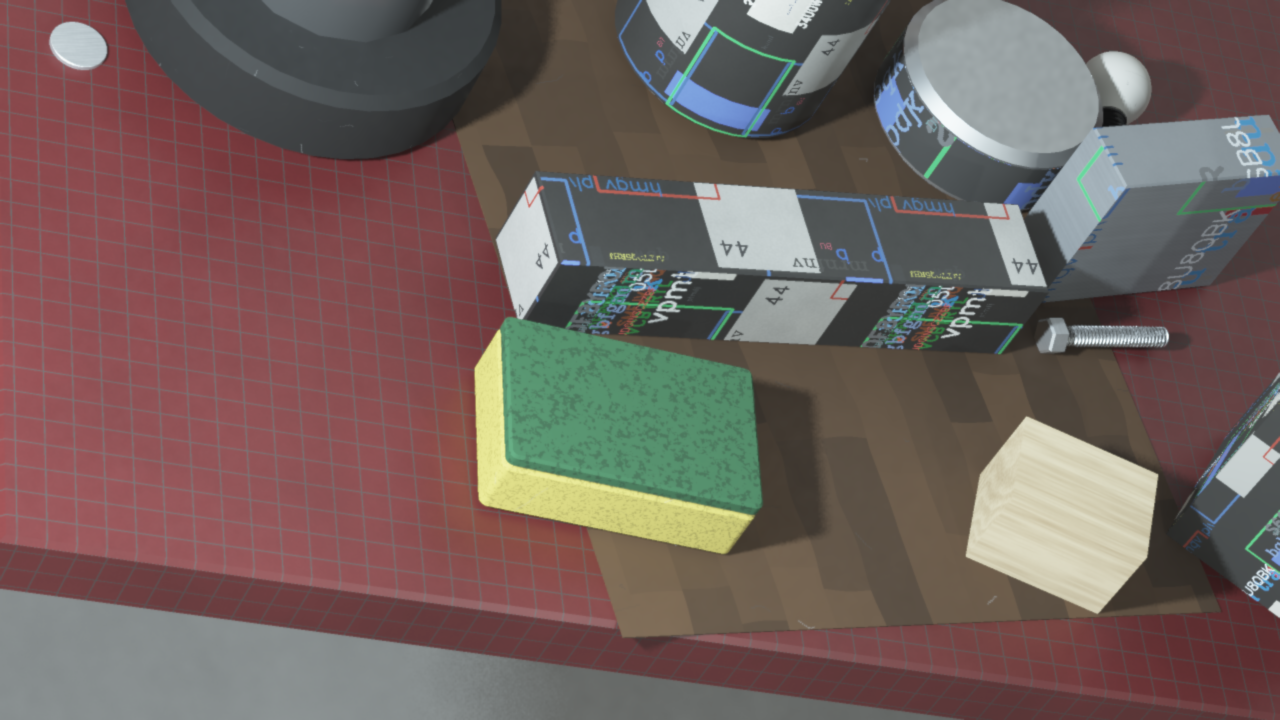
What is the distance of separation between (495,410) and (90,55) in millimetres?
195

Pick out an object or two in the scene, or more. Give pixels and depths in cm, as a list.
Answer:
- block [1062,515]: 142.4 cm
- box [1154,205]: 150.6 cm

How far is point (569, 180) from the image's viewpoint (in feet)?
4.663

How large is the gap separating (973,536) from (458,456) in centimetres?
19.4

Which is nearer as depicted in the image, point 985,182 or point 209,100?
point 209,100

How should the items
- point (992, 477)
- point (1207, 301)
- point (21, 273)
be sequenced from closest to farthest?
point (21, 273), point (992, 477), point (1207, 301)

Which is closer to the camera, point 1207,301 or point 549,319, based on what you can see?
point 549,319

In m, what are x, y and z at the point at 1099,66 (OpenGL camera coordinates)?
(0.180, 0.115, -1.597)

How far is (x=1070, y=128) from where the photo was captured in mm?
1551

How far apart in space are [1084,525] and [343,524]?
0.266m

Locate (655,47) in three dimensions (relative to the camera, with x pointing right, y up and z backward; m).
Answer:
(0.006, 0.115, -1.504)

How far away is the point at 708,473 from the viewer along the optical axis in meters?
1.378

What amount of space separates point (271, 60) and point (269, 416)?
0.131 meters

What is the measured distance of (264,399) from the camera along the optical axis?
136.2cm

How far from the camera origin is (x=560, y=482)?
1.361 meters

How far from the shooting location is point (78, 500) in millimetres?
1307

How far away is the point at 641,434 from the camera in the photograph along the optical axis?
54.19 inches

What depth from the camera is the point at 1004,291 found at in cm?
147.8
